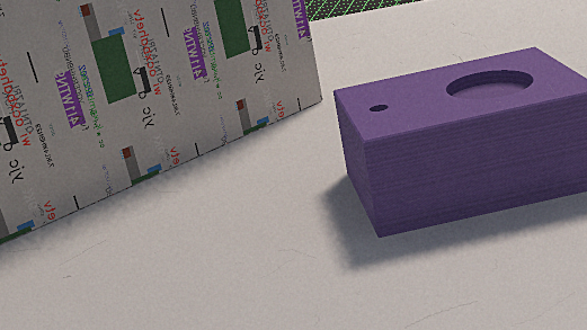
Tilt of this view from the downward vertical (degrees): 69 degrees
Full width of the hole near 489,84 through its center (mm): 25 millimetres
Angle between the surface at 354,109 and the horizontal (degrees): 1 degree
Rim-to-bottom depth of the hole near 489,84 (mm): 4 millimetres
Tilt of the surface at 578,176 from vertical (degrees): 0 degrees
